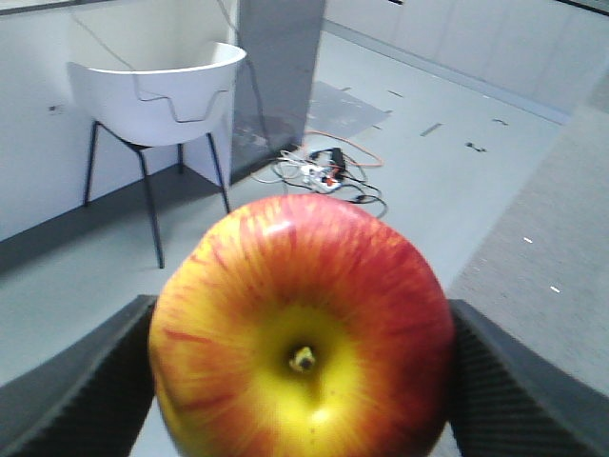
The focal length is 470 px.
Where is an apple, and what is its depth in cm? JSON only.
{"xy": [303, 332], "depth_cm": 9.9}
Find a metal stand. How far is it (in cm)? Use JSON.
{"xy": [136, 148], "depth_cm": 165.3}
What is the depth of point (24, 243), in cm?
177.7
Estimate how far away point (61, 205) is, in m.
1.901
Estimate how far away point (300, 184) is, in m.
2.364
